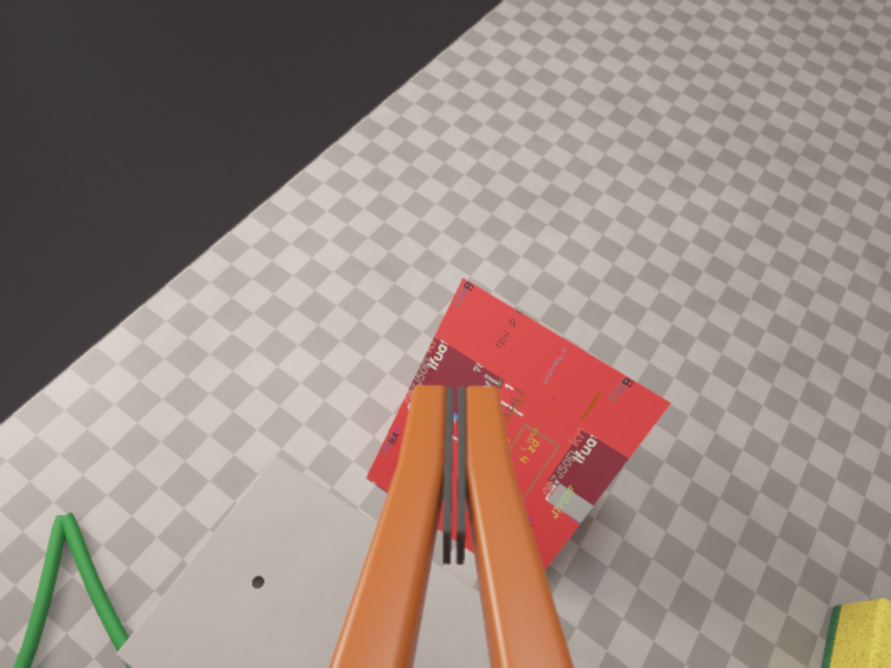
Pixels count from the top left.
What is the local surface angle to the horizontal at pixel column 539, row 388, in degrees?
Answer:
56°
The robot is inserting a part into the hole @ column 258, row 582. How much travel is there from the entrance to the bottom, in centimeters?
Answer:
0.7 centimeters
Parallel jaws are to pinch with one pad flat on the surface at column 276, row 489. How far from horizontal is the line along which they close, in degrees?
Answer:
90°
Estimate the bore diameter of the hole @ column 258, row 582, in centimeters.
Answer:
0.5 centimeters
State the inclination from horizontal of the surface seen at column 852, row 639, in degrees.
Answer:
90°
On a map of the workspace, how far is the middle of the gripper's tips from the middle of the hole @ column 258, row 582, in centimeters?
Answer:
6.8 centimeters
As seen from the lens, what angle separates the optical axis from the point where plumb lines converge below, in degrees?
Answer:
29°
